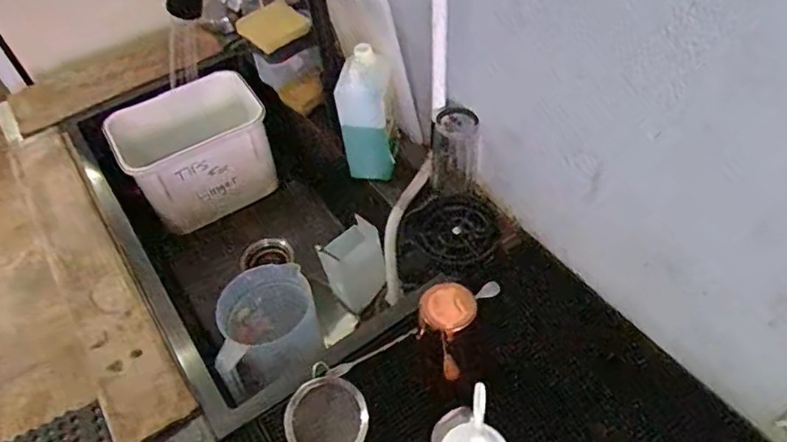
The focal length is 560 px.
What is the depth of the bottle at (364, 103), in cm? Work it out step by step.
Edge pixels: (358, 43), (369, 180)
True size ≈ 20.7 cm
Size in the image = √((369 - 358)² + (180 - 43)²) = 137 px
Depth = focal length × true size / size in the image = 560 × 20.7 / 137 = 84.6 cm
